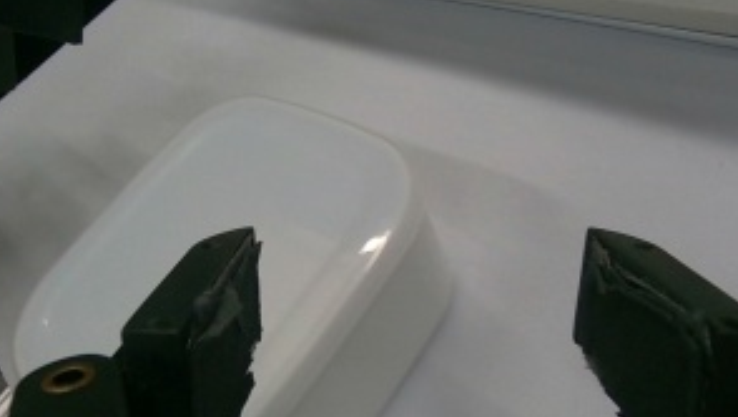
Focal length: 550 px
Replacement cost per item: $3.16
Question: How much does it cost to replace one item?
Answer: $3.16

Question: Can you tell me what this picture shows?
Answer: A close-up view shows two dark gripper jaws over a pale surface with a shiny white rounded object between and beneath them.

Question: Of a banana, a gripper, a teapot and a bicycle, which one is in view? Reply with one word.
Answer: Gripper

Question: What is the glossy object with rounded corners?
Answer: It looks like a smooth white plastic container, such as a tub or box.

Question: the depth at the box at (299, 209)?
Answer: About 162 mm.

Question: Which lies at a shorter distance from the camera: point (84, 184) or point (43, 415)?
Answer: Point (43, 415) is in front.

